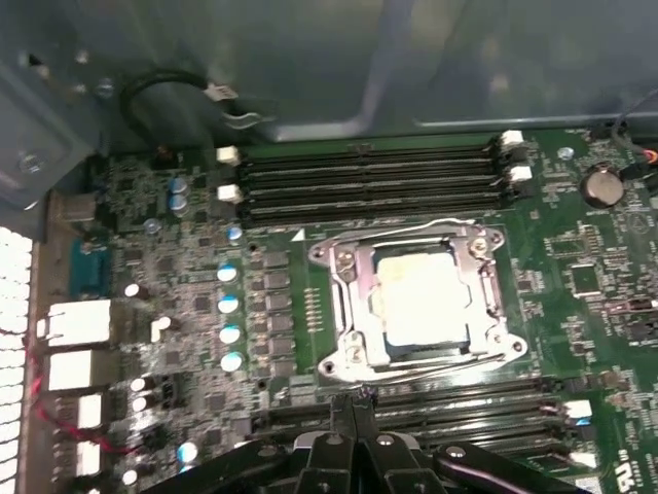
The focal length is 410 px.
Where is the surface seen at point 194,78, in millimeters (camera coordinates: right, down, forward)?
(-56, -73, 169)

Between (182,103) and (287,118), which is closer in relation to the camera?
(182,103)

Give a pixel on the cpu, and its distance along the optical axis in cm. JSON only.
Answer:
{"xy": [415, 292], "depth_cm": 20.0}

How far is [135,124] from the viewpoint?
0.18 meters

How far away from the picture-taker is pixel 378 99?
19.9 centimetres

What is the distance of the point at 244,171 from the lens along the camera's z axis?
205mm

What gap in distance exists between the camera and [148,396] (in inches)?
7.04

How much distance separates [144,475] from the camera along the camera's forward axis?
0.590 feet

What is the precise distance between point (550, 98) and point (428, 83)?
0.07 m

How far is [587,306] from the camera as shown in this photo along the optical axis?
0.21 m

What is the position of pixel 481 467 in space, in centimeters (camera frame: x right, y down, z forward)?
(3.6, 5.1, 9.5)

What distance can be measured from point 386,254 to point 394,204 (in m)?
0.03

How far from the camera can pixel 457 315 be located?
19.9 centimetres

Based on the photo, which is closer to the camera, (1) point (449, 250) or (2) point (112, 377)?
(2) point (112, 377)

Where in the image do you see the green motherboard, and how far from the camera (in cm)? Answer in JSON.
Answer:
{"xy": [576, 267], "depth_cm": 21.8}

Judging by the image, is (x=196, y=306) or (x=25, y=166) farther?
(x=196, y=306)

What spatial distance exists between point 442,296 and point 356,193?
0.225 feet

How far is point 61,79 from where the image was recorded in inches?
5.56

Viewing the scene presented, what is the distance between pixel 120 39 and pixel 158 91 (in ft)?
0.09
